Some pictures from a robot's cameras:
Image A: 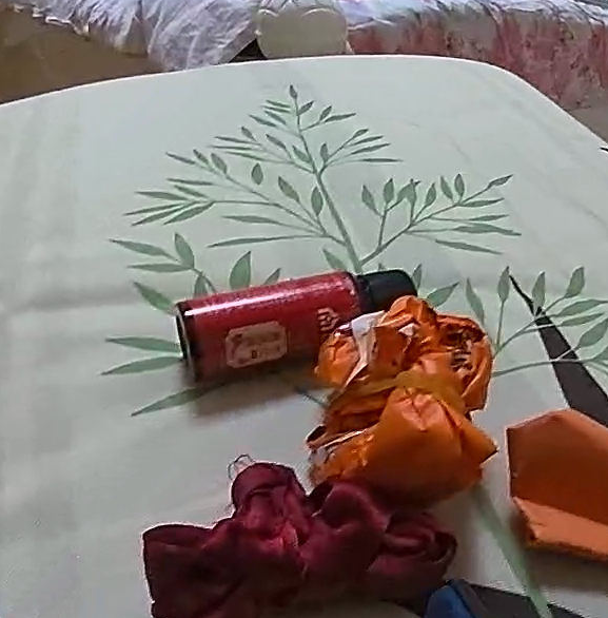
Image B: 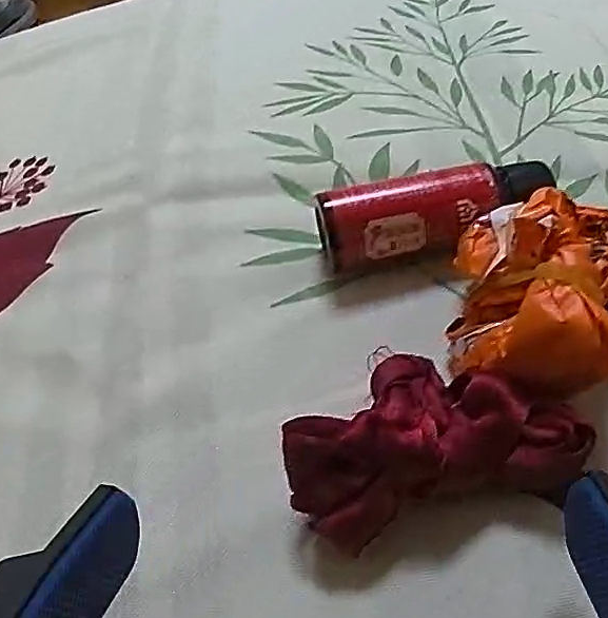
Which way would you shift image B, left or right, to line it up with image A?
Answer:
left
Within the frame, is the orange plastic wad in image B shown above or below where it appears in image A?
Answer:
above
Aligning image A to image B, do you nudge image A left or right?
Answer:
right
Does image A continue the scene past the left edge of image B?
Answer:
no
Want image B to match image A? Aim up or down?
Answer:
up
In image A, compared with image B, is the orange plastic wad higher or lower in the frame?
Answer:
lower
